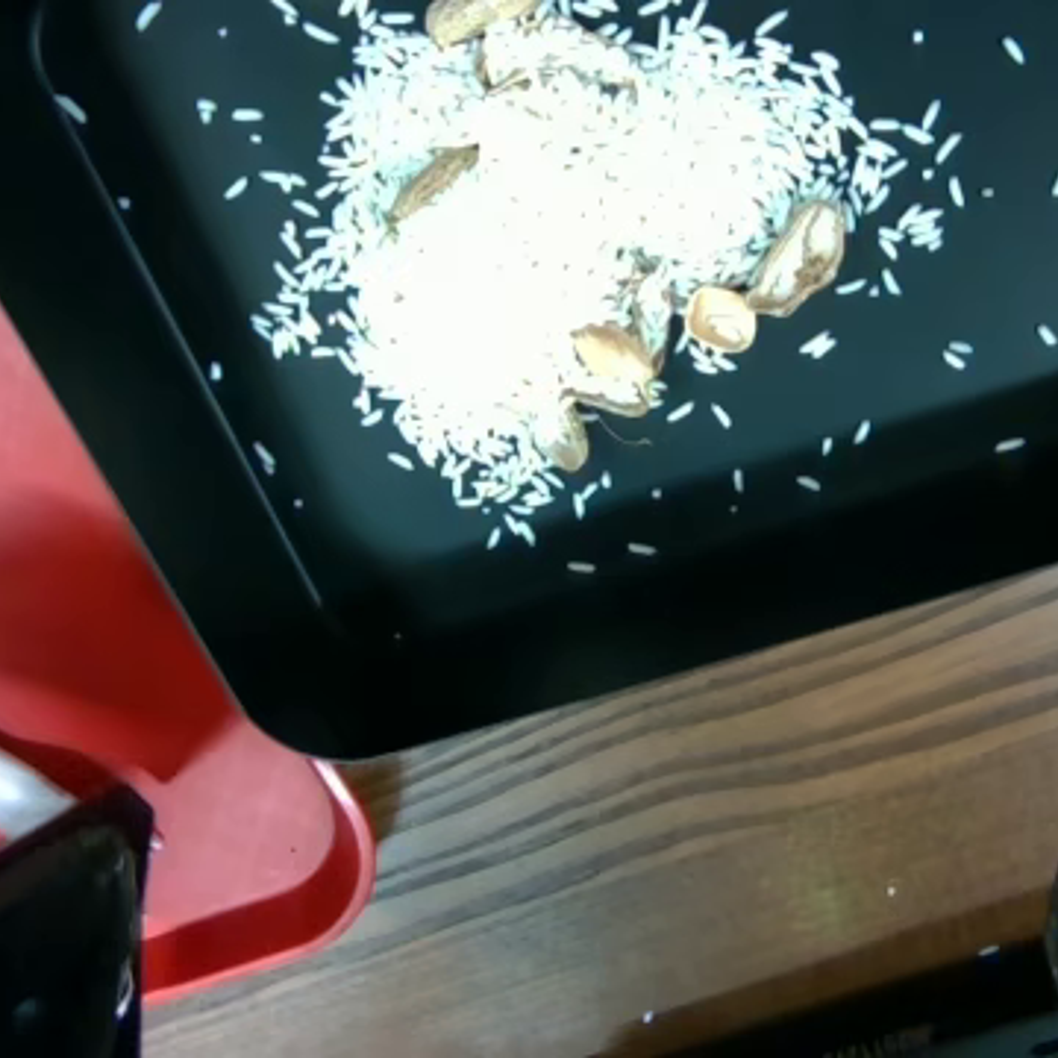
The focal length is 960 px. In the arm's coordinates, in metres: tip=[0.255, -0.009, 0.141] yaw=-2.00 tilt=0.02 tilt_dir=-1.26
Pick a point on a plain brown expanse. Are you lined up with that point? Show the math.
Plain brown expanse: at (727, 841)
Going straight down, the gripper lands at: (585, 430)
Offset right in the image ≈ 0.043 m
Offset up in the image ≈ -0.133 m
Image right, in the arm's axes = (cos(yaw), sin(yaw)) = (cos(-2.00), sin(-2.00)) = (-0.416, -0.909)
Image up, in the arm's axes = (-sin(yaw), cos(yaw)) = (0.909, -0.416)
Move = offset right × image right + offset up × image up = 0.043 × (-0.416, -0.909) + (-0.133) × (0.909, -0.416) = (-0.139, 0.016) m
Goal = tip + move = (0.255, -0.009) + (-0.139, 0.016) = (0.116, 0.007) m
Length of the move = √((-0.139)² + 0.016²) = 0.140 m
Lined up (within 0.02 m)? 0.140 ≥ 0.02, so no
